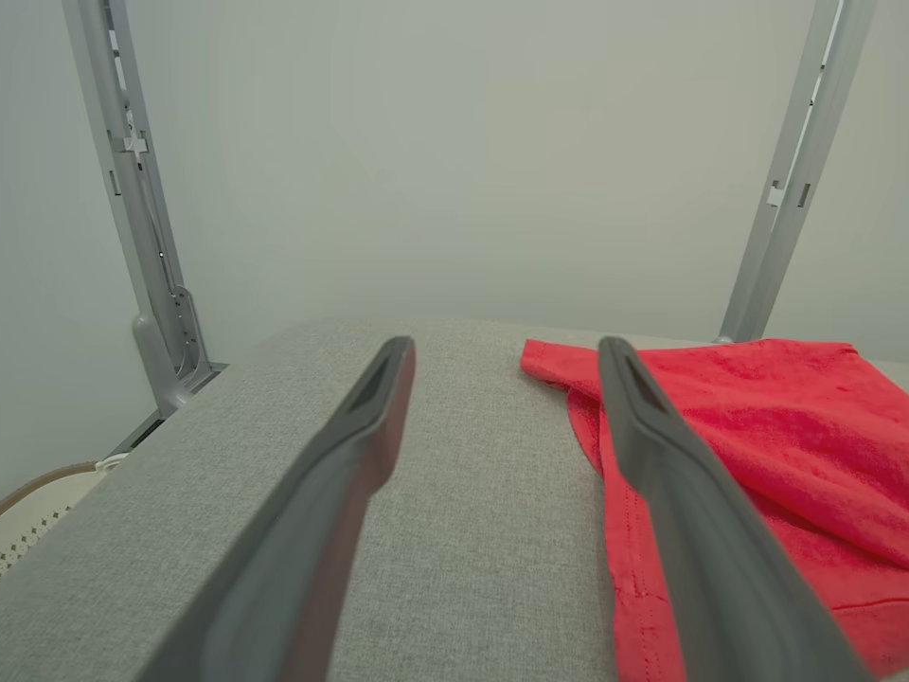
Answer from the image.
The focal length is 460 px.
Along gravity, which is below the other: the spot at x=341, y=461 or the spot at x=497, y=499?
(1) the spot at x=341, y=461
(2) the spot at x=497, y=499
2
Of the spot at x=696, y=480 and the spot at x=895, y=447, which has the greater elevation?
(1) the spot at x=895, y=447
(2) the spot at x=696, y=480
2
